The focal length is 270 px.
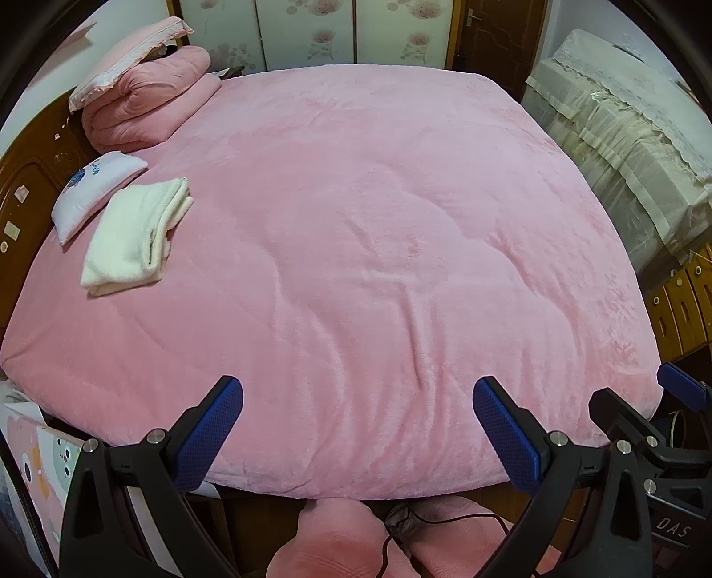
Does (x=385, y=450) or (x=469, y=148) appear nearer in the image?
(x=385, y=450)

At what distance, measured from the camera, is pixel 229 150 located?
2.113 ft

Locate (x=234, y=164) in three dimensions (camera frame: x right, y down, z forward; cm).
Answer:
(-31.5, -36.0, 60.6)

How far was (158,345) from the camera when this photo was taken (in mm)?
385

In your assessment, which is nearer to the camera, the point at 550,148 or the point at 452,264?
the point at 452,264

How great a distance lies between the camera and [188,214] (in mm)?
526

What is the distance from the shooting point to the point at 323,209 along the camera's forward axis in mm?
502

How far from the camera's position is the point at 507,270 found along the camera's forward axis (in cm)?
44.2

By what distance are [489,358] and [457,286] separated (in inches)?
4.95

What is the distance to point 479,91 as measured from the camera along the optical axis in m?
0.861

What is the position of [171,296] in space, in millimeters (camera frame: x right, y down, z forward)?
(-332, -11, 420)

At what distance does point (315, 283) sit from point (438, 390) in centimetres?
24.0

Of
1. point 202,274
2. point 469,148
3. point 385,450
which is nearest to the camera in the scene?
point 385,450

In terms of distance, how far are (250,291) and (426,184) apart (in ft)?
1.366

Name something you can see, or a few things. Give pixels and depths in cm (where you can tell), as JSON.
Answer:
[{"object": "folded white garment", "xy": [134, 236], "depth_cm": 42.4}, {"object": "small white printed pillow", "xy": [94, 191]}, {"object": "folded pink quilt", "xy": [143, 102]}, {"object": "wooden headboard", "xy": [27, 187]}, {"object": "large pink fleece blanket", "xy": [356, 231], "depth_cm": 46.6}]

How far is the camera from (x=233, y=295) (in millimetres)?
417

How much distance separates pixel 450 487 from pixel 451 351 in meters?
0.197

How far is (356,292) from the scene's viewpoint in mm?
415
